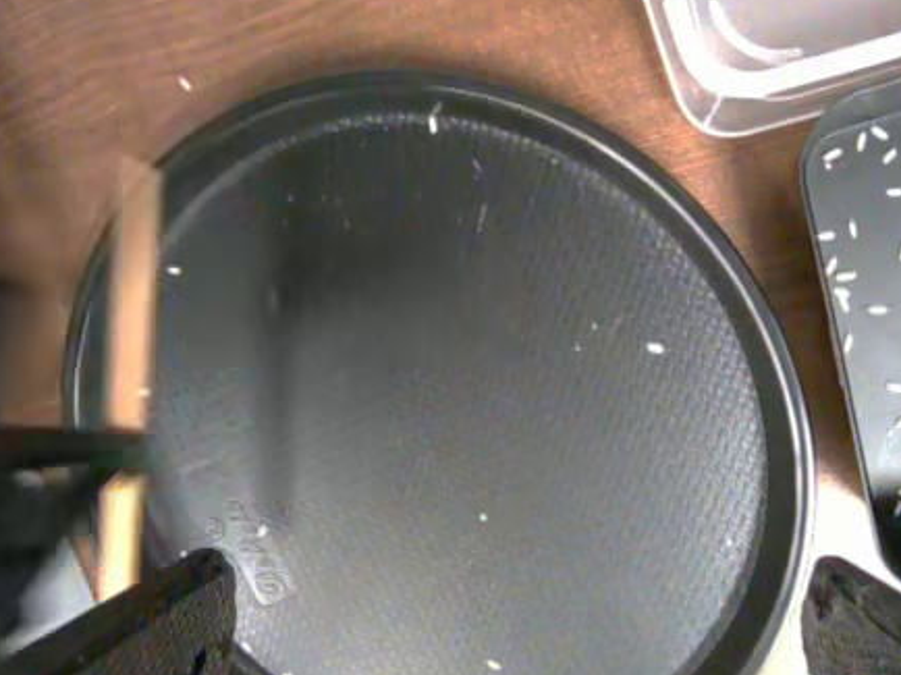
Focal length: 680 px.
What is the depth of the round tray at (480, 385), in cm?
32.8
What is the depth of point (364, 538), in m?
0.34
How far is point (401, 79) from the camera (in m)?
0.28
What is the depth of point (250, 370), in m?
0.34
